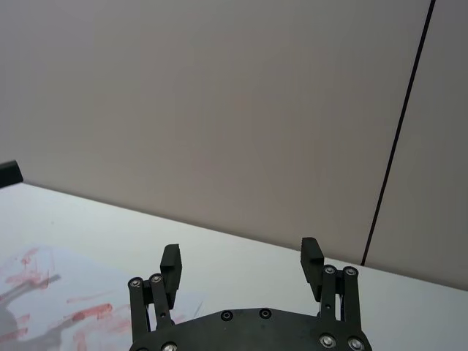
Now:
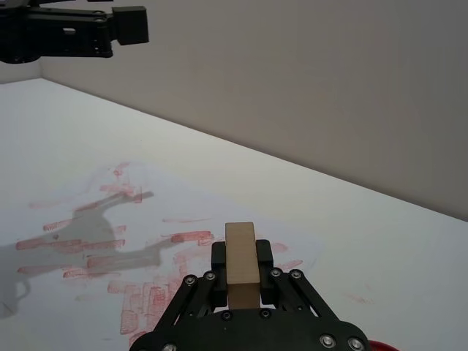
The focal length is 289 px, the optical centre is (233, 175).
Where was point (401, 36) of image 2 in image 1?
[242, 131]
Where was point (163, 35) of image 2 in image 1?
[66, 127]
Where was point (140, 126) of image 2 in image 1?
[51, 208]
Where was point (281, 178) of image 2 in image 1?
[178, 242]
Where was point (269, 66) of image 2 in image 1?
[157, 151]
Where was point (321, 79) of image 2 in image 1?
[197, 160]
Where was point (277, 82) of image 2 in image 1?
[166, 163]
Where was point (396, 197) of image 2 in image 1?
[271, 243]
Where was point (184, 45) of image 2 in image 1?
[86, 135]
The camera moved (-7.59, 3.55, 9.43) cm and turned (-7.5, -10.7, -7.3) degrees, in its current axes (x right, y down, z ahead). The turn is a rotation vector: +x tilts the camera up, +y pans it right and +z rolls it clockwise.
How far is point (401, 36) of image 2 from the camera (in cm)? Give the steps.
Match in image 1: (242, 131)
Lens distortion: small
Without the rotation = (242, 131) rotated by (7.5, 10.7, 7.3) degrees = (306, 95)
Disparity in x = 306 - 401 = -95 px
Pixels from centre = 306 - 233 = 73 px
Depth = (focal length · move right - pixels from centre · move ahead) / disparity = (289 · (-7.59) - 73 · 9.43) / (-95) = (-2193.51 - 688.39) / (-95) = -2881.9 / (-95) = 30.3 cm
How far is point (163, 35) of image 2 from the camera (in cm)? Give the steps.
Match in image 1: (66, 127)
Lens distortion: small
Without the rotation = (66, 127) rotated by (7.5, 10.7, 7.3) degrees = (137, 76)
Disparity in y = 76 - 35 = 41 px
Pixels from centre = 76 - 175 = -99 px
Depth = (focal length · move down - pixels from centre · move ahead) / disparity = (289 · 3.55 - (-99) · 9.43) / 41 = (1025.95 - (-933.57)) / 41 = 1959.52 / 41 = 47.8 cm
